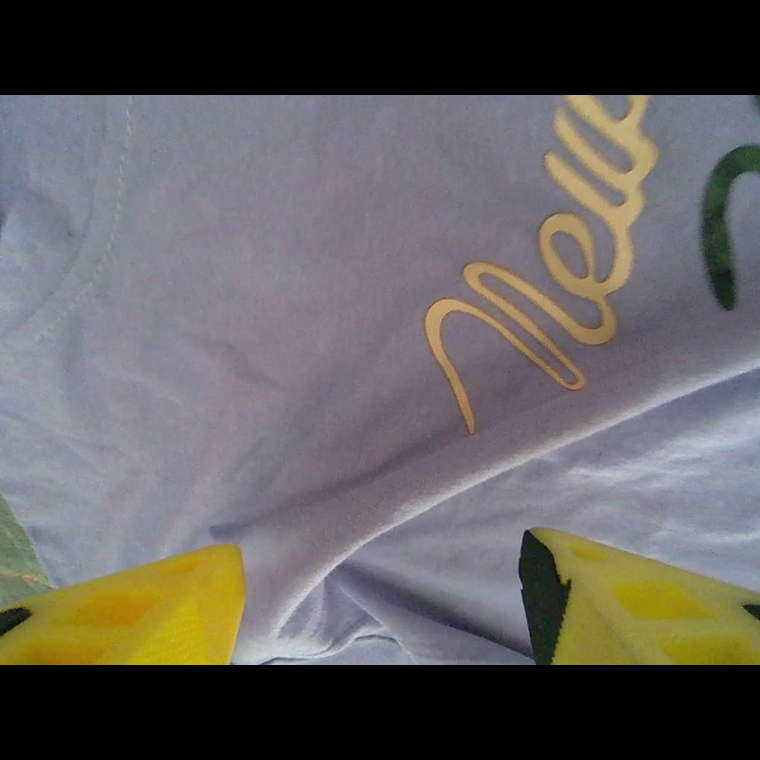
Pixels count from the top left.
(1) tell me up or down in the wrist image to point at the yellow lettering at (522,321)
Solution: Up.
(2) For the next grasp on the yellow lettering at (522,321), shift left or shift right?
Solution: Right.
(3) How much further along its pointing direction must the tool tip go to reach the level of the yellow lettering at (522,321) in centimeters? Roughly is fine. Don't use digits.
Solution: Four centimetres.
